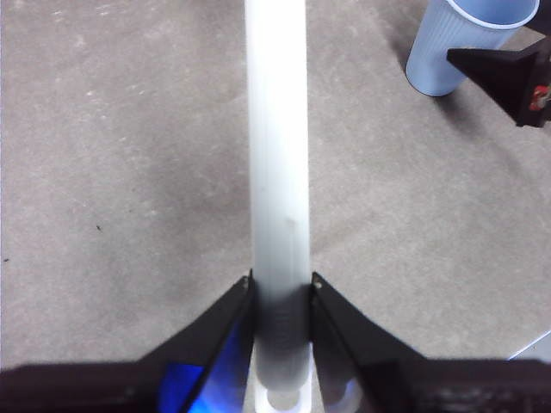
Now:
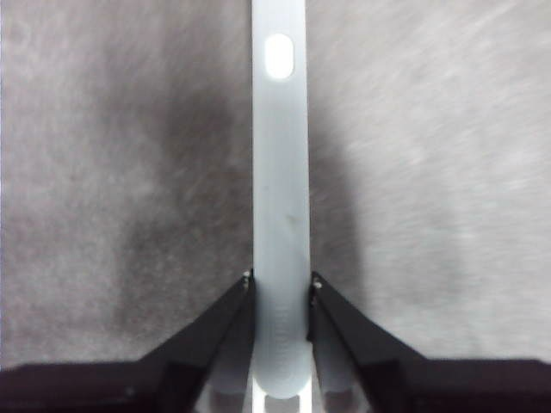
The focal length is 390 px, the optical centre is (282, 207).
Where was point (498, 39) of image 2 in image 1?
[343, 74]
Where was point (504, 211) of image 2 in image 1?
[369, 151]
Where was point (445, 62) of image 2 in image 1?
[319, 95]
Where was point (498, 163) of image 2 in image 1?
[359, 131]
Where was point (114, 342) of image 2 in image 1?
[218, 255]
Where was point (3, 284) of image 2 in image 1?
[168, 247]
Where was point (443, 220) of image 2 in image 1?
[341, 165]
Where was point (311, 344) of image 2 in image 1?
moved
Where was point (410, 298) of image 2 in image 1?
[336, 202]
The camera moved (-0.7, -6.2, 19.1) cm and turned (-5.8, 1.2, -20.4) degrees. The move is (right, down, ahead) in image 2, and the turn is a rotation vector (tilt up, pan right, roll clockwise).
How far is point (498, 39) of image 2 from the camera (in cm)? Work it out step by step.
Match in image 1: (343, 74)
Lens distortion: small
Corrected for the turn = (343, 74) rotated by (5.8, -1.2, 20.4) degrees = (388, 59)
Disparity in x = 388 - 498 = -110 px
Pixels from centre = 388 - 282 = 106 px
Depth = (focal length × move right - pixels from centre × move ahead) / disparity = (390 × (-0.7) - 106 × 19.1) / (-110) = (-273 - 2024.6) / (-110) = -2297.6 / (-110) = 20.9 cm
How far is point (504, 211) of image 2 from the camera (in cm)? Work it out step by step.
Match in image 1: (369, 151)
Lens distortion: small
Corrected for the turn = (369, 151) rotated by (5.8, -1.2, 20.4) degrees = (383, 144)
Disparity in x = 383 - 504 = -121 px
Pixels from centre = 383 - 282 = 101 px
Depth = (focal length × move right - pixels from centre × move ahead) / disparity = (390 × (-0.7) - 101 × 19.1) / (-121) = (-273 - 1929.1) / (-121) = -2202.1 / (-121) = 18.2 cm
